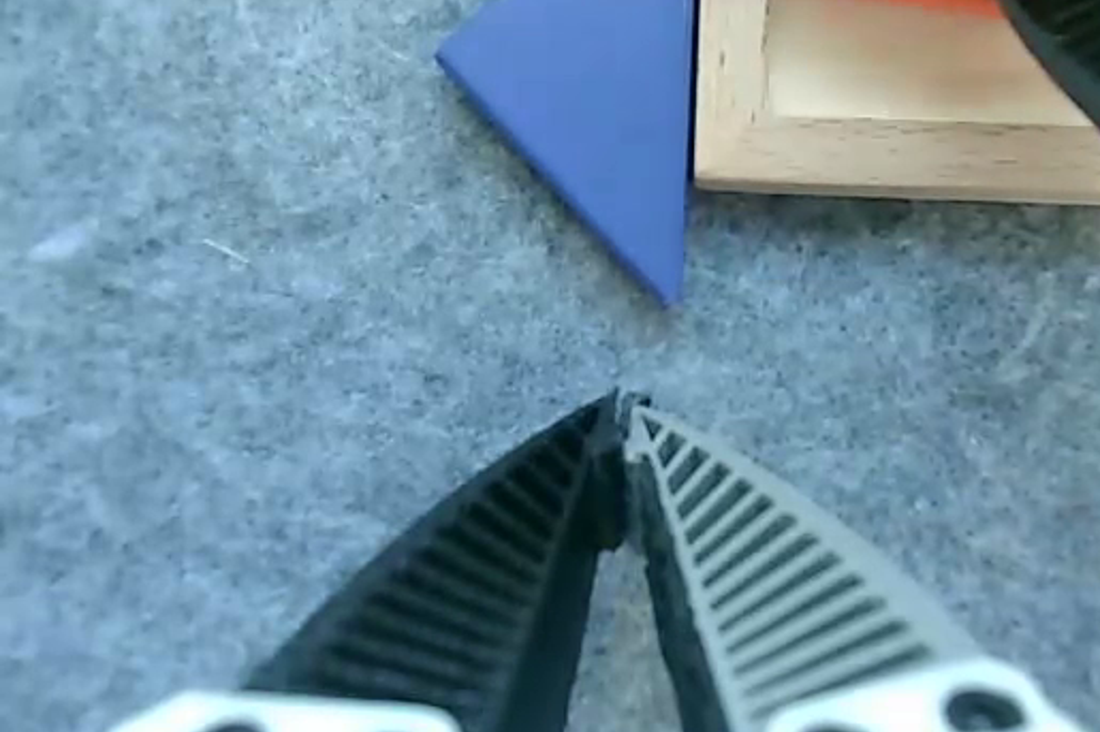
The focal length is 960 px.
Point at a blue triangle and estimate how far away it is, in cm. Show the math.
Location: (577, 60)
Opposite edges: (438, 55), (692, 65)
Apparent size = sqrt((692 - 438)^2 + (65 - 55)^2) = 254 px
Physical size: about 3.3 cm
Distance = focal length * physical size / apparent size = 960 * 3.3 / 254 = 12.5 cm
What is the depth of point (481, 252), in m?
0.14
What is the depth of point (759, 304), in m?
0.14
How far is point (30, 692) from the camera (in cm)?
13.0
